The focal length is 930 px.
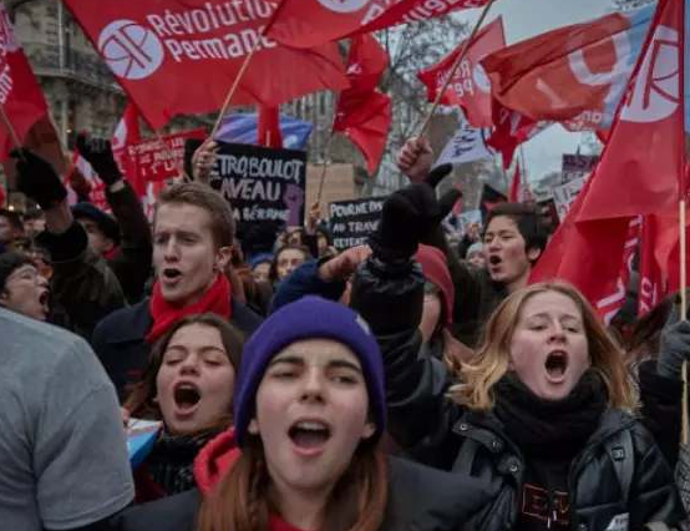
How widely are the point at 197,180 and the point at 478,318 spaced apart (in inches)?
68.7

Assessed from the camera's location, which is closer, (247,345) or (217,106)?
(247,345)

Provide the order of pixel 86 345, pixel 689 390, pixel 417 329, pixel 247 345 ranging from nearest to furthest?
pixel 86 345
pixel 247 345
pixel 417 329
pixel 689 390

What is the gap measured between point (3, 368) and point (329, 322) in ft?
2.31

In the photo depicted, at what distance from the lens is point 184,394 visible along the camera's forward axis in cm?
284

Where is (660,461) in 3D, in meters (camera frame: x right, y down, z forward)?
(0.86, 0.54, 2.49)

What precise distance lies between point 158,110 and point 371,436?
4.39m

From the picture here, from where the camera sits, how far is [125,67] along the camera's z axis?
5.96 meters

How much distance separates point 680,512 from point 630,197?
5.79 ft

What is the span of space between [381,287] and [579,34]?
444 centimetres

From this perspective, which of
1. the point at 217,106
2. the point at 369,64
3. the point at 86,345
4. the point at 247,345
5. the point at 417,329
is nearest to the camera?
the point at 86,345

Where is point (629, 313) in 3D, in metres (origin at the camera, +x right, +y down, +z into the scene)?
(1.93, 0.33, 6.21)

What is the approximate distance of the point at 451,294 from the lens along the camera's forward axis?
3.88 meters

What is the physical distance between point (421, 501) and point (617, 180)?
2452 millimetres

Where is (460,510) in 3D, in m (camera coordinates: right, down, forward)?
(0.24, 0.51, 1.92)

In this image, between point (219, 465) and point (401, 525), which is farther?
point (219, 465)

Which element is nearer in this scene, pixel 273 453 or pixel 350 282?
pixel 273 453

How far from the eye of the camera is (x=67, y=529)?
1.58m

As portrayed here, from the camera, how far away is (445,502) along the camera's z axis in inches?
75.6

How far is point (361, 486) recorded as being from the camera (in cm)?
196

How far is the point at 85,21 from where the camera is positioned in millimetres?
5957

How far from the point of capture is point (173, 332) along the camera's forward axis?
9.77ft

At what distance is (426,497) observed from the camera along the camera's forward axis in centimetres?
193
